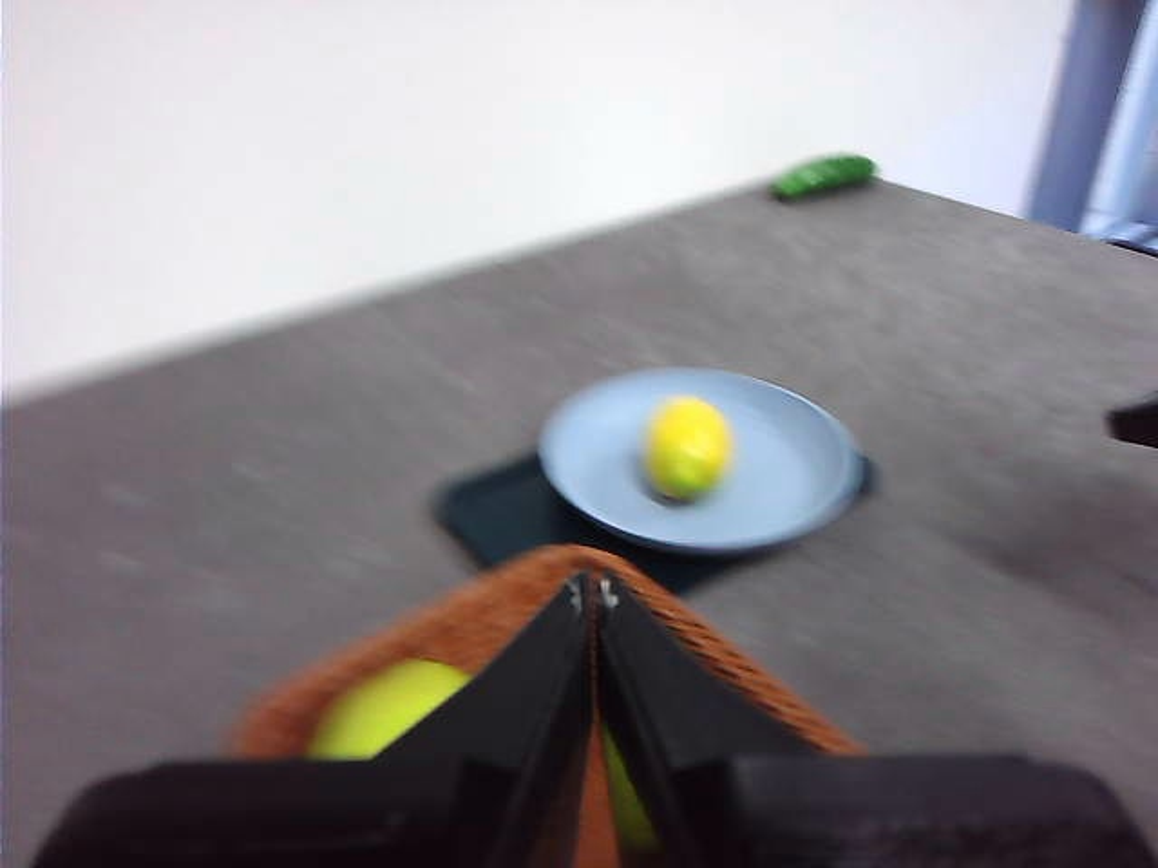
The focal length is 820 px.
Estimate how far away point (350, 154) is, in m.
0.78
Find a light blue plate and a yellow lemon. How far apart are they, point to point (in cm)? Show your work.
Light blue plate: pixel (797, 474), depth ≈ 55.7 cm
Yellow lemon: pixel (688, 447), depth ≈ 51.3 cm
Gap across the image ≈ 8.1 cm
Depth gap = 55.7 − 51.3 = 4.4 cm
Straight-line distance = √(gap across the image² + depth gap²) = √(8.1² + 4.4²) = 9.2 cm
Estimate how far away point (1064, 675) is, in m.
0.42
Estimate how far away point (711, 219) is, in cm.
102.8
